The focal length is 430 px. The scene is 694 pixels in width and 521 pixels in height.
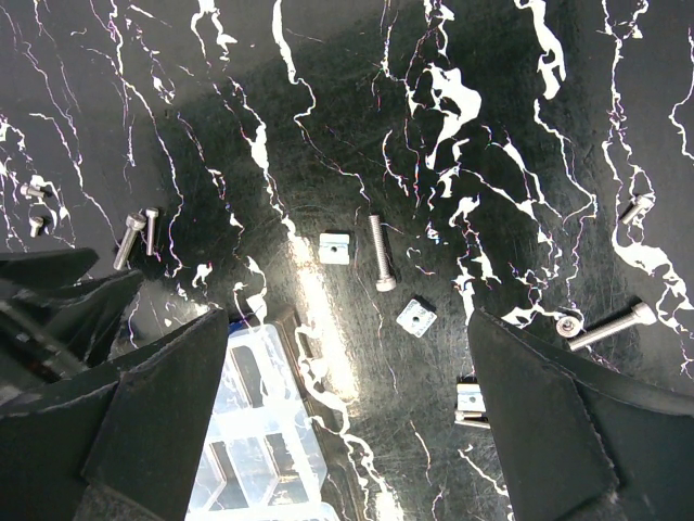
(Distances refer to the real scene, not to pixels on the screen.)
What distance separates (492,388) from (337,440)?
0.222 meters

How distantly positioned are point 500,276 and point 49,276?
0.292 meters

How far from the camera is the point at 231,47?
266mm

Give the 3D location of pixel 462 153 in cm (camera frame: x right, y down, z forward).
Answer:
(6.5, -6.6, 25.0)

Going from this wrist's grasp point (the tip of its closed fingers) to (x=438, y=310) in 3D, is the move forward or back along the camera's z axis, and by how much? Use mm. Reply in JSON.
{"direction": "forward", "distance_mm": 127}

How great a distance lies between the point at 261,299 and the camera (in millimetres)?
304

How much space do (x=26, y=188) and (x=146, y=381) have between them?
32.5 cm

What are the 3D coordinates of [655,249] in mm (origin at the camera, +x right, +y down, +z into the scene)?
(172, -9, 238)

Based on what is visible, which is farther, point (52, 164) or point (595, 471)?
point (52, 164)

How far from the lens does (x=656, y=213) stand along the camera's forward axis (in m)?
0.233

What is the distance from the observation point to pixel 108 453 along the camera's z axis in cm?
7.6

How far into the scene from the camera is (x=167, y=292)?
32.2cm

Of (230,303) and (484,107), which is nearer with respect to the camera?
(484,107)

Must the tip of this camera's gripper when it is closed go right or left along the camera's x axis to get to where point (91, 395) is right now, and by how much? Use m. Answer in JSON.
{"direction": "left", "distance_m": 0.045}

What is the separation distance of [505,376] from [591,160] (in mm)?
176

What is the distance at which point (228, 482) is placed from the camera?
1.150 ft

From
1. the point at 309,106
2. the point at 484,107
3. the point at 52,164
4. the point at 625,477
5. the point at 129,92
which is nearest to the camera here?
the point at 625,477

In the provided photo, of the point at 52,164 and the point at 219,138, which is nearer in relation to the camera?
the point at 219,138

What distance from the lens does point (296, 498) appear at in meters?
0.315

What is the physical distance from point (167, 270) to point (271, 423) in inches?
5.38

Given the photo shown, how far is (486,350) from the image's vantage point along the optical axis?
130 millimetres

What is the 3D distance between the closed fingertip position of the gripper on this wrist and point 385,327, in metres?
0.142

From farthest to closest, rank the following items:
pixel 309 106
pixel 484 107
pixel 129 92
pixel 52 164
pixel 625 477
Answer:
pixel 52 164 → pixel 129 92 → pixel 309 106 → pixel 484 107 → pixel 625 477

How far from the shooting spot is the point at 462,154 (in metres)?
0.250

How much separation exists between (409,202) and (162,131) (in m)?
0.177

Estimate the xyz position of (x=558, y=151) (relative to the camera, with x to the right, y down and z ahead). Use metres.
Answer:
(0.117, -0.064, 0.237)

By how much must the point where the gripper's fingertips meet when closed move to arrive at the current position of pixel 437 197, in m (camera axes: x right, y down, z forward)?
(0.054, -0.061, 0.110)
